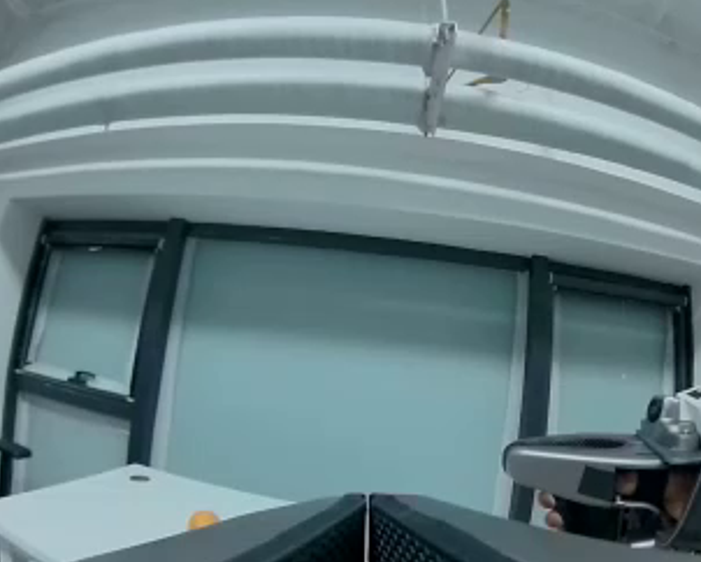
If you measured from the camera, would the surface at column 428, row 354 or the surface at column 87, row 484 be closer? the surface at column 87, row 484
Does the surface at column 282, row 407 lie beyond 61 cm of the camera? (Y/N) Y
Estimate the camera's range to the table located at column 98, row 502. 67.6 cm
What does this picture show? It shows a wide, tilted-up view of a room with dark-framed windows, white pipes running along the top, a white tabletop with a small orange object near it at the lower left, and a hand around a grey and black device at the lower right.
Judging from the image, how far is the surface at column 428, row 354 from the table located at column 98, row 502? 130.3 cm
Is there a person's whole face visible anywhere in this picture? No, there is no face in view.
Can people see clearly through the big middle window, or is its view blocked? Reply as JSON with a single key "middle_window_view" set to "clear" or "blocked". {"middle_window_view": "blocked"}
